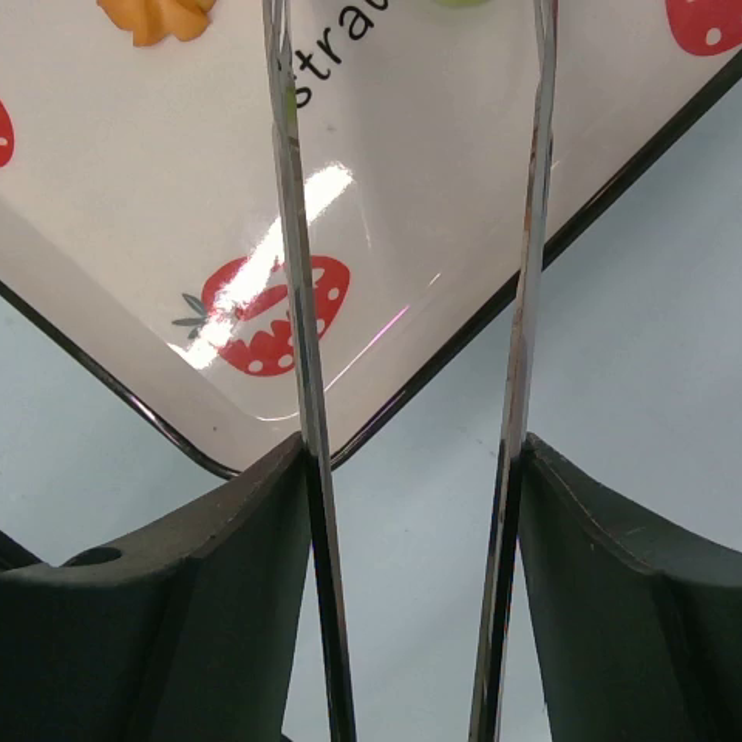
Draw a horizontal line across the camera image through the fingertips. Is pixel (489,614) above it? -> No.
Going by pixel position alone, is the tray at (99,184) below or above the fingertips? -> In the image, the tray at (99,184) is above the fingertips.
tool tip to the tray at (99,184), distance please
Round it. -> I estimate 16 cm.
